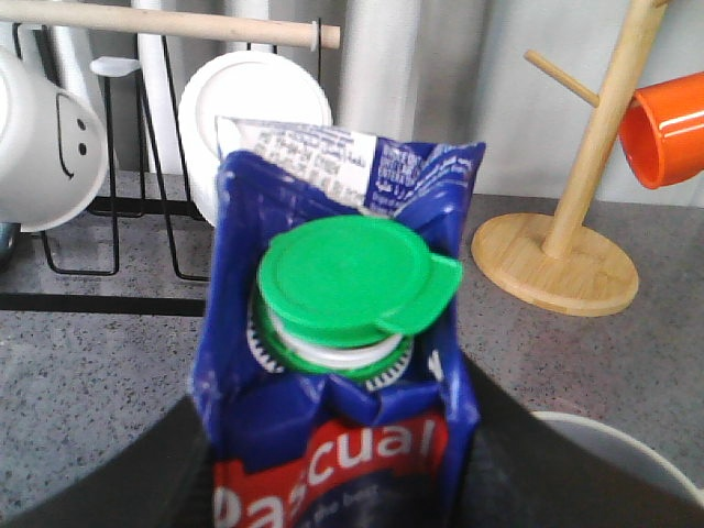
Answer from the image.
Give me the width of the green cap at pixel column 348, row 279, please. Answer: Roughly 3.2cm.
How far from the camera would you say the cup at pixel column 661, row 131 is? Answer: Roughly 36.3cm.
